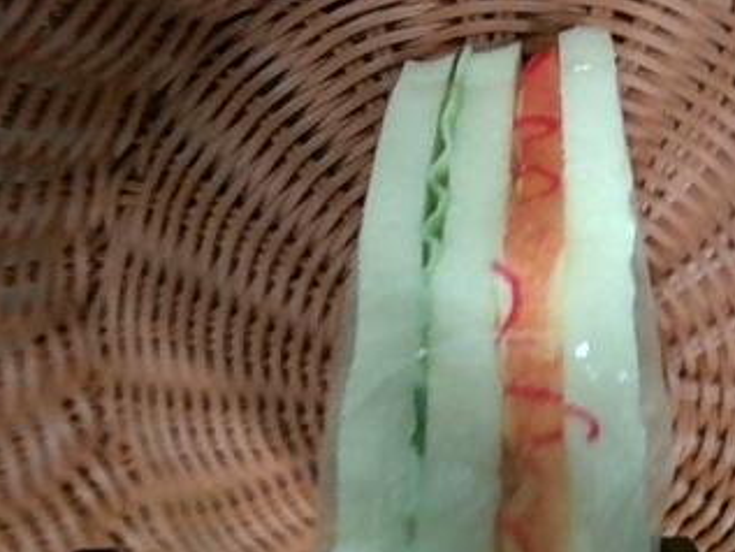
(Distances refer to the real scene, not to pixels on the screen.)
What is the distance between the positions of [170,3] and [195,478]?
0.118 m

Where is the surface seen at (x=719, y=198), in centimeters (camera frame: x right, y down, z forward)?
(8.1, -1.8, 19.7)

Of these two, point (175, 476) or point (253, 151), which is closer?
point (253, 151)

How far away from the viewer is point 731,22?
7.38 inches

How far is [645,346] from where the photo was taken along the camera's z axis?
5.92 inches

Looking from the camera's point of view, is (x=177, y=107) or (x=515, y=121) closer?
(x=515, y=121)

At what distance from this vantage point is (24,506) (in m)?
0.234

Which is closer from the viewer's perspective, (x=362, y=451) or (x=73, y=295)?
(x=362, y=451)

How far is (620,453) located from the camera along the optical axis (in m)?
0.137

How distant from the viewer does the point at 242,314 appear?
0.227 meters

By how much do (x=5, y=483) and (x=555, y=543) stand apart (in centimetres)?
14.9

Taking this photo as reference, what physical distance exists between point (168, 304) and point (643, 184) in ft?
0.386

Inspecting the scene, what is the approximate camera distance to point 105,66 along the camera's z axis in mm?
205

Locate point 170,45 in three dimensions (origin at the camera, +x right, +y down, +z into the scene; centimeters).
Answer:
(-4.3, -5.1, 20.8)

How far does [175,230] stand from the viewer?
22.4cm

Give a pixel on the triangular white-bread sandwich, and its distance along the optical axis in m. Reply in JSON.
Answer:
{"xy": [492, 446], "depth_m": 0.141}

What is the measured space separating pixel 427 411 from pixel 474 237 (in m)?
0.032

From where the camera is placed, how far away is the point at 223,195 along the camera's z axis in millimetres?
222
